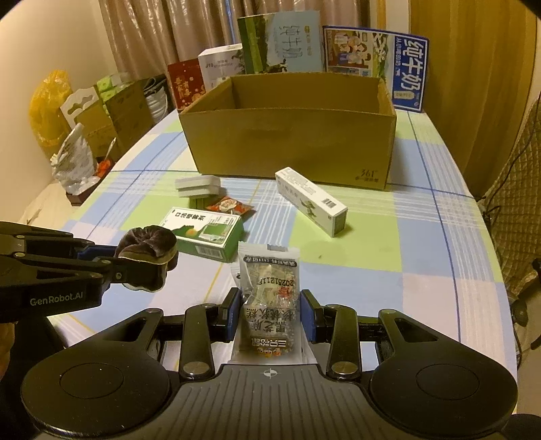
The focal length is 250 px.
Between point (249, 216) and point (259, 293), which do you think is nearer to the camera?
point (259, 293)

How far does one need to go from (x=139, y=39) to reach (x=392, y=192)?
1.965 metres

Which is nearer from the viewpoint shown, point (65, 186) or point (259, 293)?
point (259, 293)

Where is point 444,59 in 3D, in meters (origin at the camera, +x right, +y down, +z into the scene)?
(0.511, -0.511, 0.471)

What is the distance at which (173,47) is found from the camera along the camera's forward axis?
125.0cm

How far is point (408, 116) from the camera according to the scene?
53.7 centimetres

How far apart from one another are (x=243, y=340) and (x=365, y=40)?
0.682m

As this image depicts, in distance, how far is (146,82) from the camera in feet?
4.208

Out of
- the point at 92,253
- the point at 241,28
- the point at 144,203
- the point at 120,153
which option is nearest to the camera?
the point at 92,253

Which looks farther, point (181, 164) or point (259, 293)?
point (181, 164)

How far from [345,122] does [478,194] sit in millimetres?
893

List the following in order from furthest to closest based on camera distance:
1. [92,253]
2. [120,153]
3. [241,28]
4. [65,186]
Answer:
[120,153]
[65,186]
[241,28]
[92,253]

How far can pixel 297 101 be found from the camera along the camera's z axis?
48.9cm

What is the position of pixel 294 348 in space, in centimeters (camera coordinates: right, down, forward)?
(1.3, 6.0, 12.4)

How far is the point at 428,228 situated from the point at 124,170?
2.067 ft

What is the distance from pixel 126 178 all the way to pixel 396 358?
1.937 ft

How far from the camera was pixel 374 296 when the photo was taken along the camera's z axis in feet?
0.842

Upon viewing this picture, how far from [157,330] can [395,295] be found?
252 mm

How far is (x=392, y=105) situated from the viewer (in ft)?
0.969

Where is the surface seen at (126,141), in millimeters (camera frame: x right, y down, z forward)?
(-767, -492, 1133)

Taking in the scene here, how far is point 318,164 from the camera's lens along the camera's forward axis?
366mm

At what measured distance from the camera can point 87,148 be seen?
97.8 cm

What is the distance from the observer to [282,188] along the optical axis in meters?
0.374
